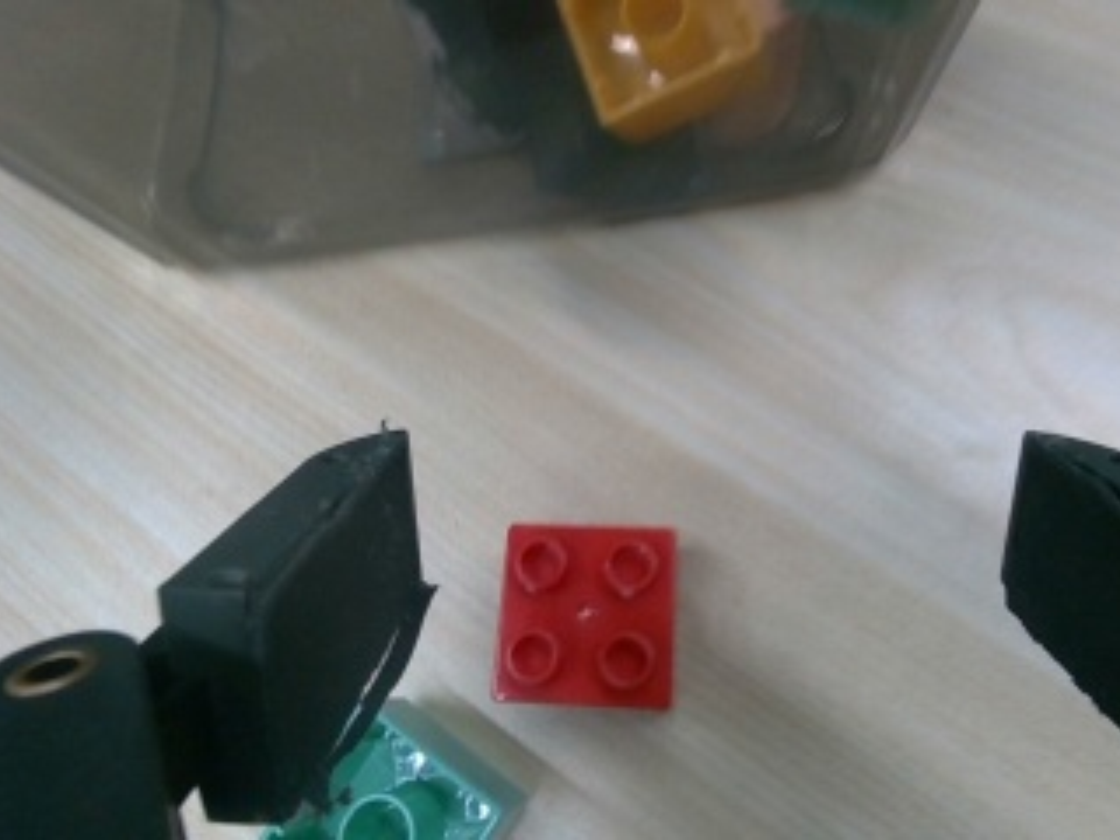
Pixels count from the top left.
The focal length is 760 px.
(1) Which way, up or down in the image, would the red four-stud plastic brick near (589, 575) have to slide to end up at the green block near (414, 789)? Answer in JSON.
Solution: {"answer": "down"}
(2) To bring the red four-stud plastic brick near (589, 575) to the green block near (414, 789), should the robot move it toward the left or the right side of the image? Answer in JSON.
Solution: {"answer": "left"}
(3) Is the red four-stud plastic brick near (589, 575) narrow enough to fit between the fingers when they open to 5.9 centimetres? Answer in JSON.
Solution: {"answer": true}
